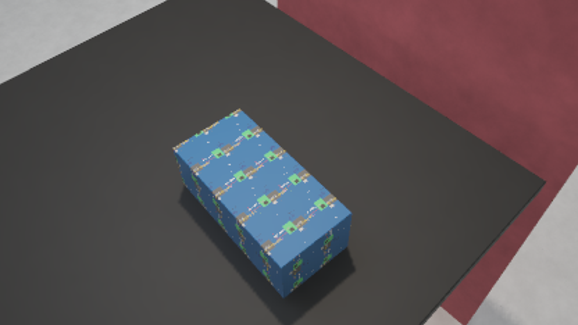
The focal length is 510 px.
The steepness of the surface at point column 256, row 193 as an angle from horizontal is 0°.
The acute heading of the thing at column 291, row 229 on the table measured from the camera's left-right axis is 50°.
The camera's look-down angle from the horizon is 53°.
